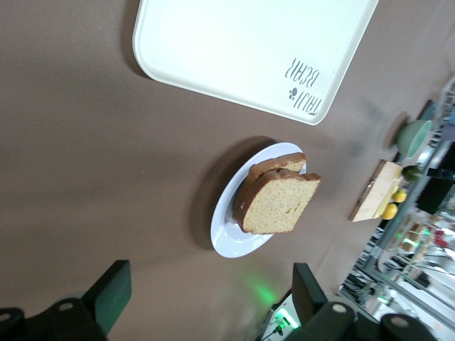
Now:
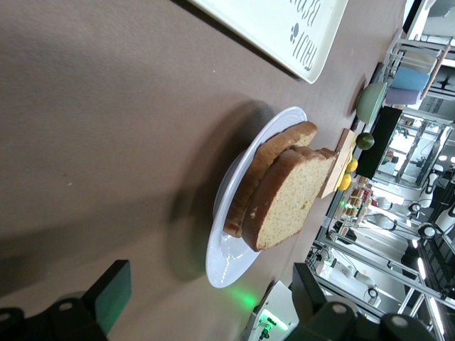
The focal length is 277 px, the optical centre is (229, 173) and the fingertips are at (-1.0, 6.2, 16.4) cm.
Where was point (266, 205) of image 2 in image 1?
[249, 202]
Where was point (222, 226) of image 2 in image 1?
[224, 210]
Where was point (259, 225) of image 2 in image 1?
[244, 214]
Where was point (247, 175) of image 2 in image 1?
[244, 182]
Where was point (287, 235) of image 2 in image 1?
[275, 230]
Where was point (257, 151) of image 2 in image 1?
[250, 169]
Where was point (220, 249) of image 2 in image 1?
[224, 228]
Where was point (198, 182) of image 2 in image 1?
[214, 182]
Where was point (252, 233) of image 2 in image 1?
[240, 218]
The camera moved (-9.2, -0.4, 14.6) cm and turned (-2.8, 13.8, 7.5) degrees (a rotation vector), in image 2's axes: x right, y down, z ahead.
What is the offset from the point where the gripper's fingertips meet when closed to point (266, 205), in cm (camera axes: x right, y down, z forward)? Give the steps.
Match in image 1: (249, 202)
Lens distortion: small
Without the rotation = (249, 202) rotated by (2.8, -13.8, -7.5) degrees = (185, 190)
Shift in x = 185 - 266 = -81 px
Pixels from centre = 185 - 229 = -44 px
Depth = (focal length * move right - pixels from centre * move ahead) / shift = (277 * (-9.2) - (-44) * 14.6) / (-81) = (-2548.4 - (-642.4)) / (-81) = -1906 / (-81) = 23.5 cm
Right of the camera = (x - centre x) * depth / focal length = (266 - 229) * 23.5 / 277 = 3.1 cm
Down from the camera = (y - centre y) * depth / focal length = (205 - 173) * 23.5 / 277 = 2.7 cm
From the fingertips = (right, down, depth) - fingertips = (3.1, 2.7, 23.5) - (-1.0, 6.2, 16.4) = (4.1, -3.5, 7.1) cm
Is that point where the fingertips would close? no
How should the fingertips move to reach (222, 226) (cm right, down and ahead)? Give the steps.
Match in image 1: (224, 210)
Lens distortion: small
Without the rotation = (224, 210) rotated by (2.8, -13.8, -7.5) degrees = (160, 202)
Shift in x = 160 - 222 = -62 px
Pixels from centre = 160 - 229 = -69 px
Depth = (focal length * move right - pixels from centre * move ahead) / shift = (277 * (-9.2) - (-69) * 14.6) / (-62) = (-2548.4 - (-1007.4)) / (-62) = -1541 / (-62) = 24.9 cm
Right of the camera = (x - centre x) * depth / focal length = (222 - 229) * 24.9 / 277 = -0.6 cm
Down from the camera = (y - centre y) * depth / focal length = (226 - 173) * 24.9 / 277 = 4.8 cm
From the fingertips = (right, down, depth) - fingertips = (-0.6, 4.8, 24.9) - (-1.0, 6.2, 16.4) = (0.4, -1.4, 8.5) cm
Is that point where the fingertips would close? no
